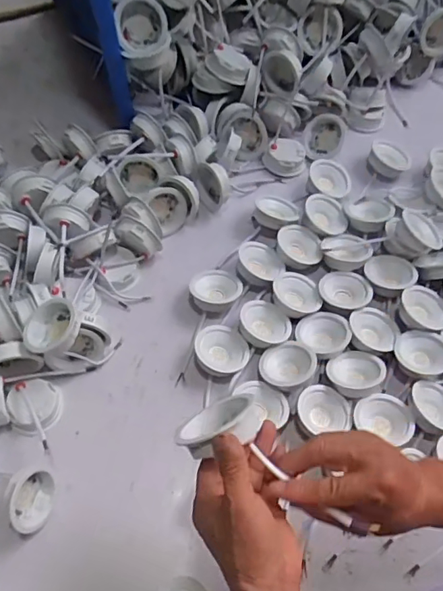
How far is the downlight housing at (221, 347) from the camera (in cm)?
68.4
